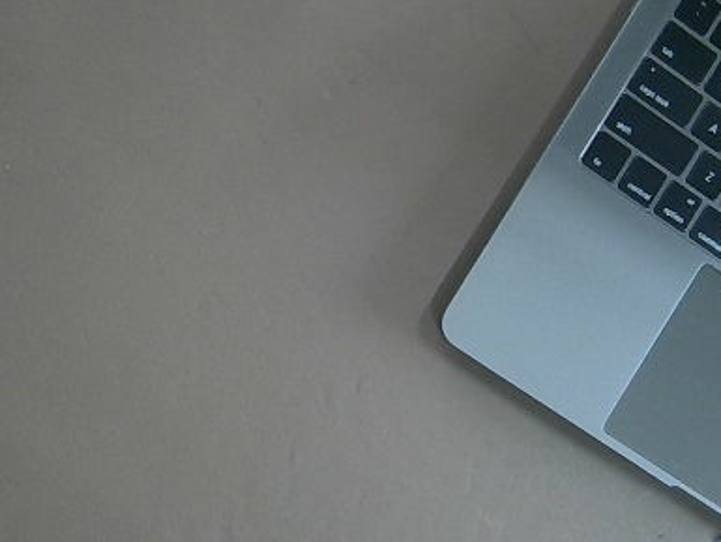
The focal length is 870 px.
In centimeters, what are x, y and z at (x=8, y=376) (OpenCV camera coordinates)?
(-13.7, 4.1, 33.6)

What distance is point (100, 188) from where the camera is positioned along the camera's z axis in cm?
33.9

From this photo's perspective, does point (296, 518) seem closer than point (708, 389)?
Yes

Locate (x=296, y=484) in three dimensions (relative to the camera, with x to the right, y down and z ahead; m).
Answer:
(-0.026, 0.087, 0.360)

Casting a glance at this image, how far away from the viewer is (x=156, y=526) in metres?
0.350

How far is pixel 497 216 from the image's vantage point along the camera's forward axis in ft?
1.212

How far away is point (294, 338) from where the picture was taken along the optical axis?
1.169ft

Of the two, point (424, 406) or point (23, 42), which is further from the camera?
point (424, 406)

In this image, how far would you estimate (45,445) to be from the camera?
0.340 m

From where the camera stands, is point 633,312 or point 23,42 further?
point 633,312

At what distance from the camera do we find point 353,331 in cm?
36.0

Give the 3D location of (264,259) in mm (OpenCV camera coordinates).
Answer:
(-39, -5, 352)

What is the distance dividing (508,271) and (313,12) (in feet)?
0.439

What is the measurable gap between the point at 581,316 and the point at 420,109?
0.111m

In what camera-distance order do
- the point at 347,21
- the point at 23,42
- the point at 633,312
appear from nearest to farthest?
the point at 23,42 < the point at 347,21 < the point at 633,312

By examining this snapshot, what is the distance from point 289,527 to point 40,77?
205 mm

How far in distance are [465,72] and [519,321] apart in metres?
0.107

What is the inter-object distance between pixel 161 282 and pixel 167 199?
3.3 centimetres

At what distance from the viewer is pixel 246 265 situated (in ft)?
1.151

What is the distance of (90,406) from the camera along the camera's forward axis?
343mm

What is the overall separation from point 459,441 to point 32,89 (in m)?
0.224

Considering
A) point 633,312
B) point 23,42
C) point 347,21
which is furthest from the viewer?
point 633,312

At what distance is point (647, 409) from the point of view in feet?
1.258
